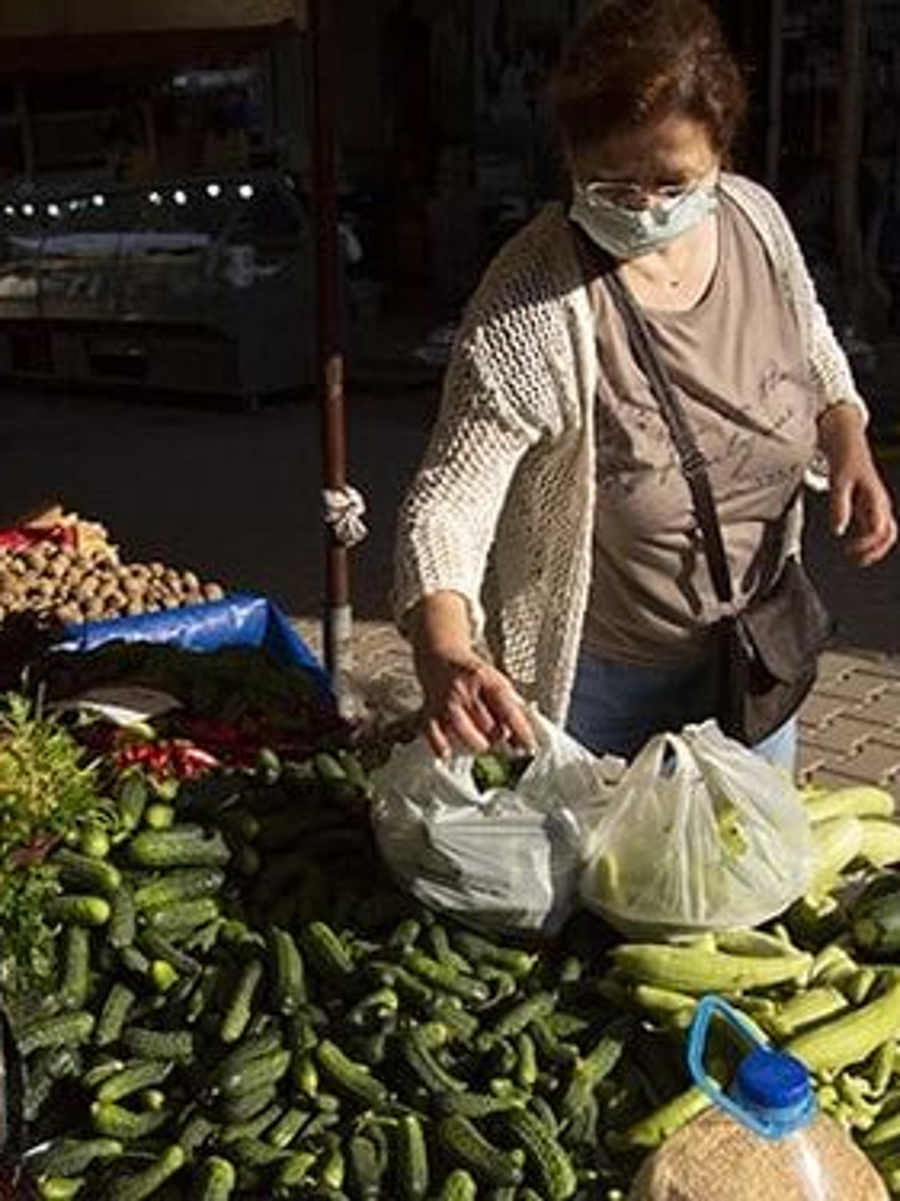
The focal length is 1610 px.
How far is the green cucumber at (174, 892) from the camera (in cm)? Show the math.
Opposite edges: (133, 897), (224, 874)
True span ≈ 16.1 cm
Span in the image = √((224 - 133)² + (897 - 874)²) = 94 px
Distance = focal length × true span / span in the image = 1610 × 16.1 / 94 = 275.8 cm
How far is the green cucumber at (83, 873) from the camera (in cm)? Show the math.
Opposite edges: (53, 860), (122, 882)
True span ≈ 12.5 cm
Span in the image = √((122 - 53)² + (882 - 860)²) = 72 px
Distance = focal length × true span / span in the image = 1610 × 12.5 / 72 = 279.5 cm
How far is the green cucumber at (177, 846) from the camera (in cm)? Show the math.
Opposite edges: (123, 852), (229, 849)
True span ≈ 18.4 cm
Span in the image = √((229 - 123)² + (852 - 849)²) = 106 px
Distance = focal length × true span / span in the image = 1610 × 18.4 / 106 = 279.5 cm
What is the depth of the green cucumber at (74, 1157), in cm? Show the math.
Opposite edges: (38, 1154), (121, 1154)
True span ≈ 12.4 cm
Span in the image = 121 - 38 = 83 px
Distance = focal length × true span / span in the image = 1610 × 12.4 / 83 = 240.5 cm
